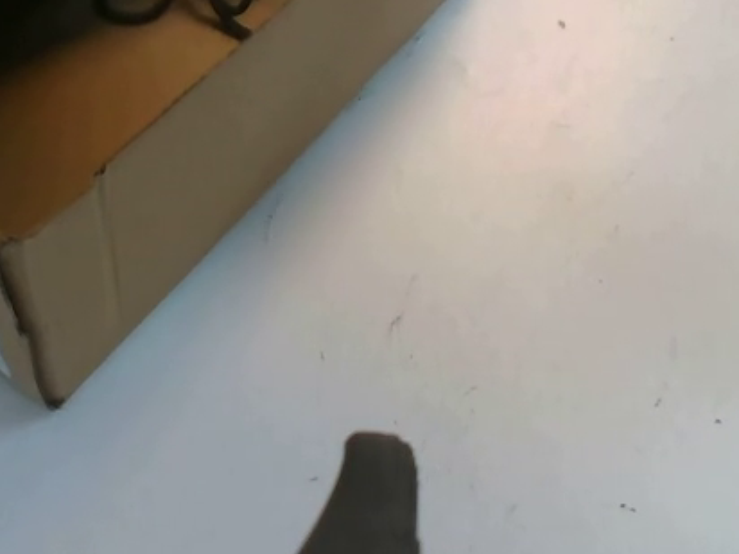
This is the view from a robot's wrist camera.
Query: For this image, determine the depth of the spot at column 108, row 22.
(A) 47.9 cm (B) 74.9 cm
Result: A
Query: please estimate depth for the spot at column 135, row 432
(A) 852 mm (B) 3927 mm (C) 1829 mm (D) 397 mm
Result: D
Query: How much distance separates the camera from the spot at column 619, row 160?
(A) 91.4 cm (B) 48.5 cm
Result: B
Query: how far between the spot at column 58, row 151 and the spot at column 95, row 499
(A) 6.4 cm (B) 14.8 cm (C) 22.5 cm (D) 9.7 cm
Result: B
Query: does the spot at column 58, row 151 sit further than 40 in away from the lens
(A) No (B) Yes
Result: A
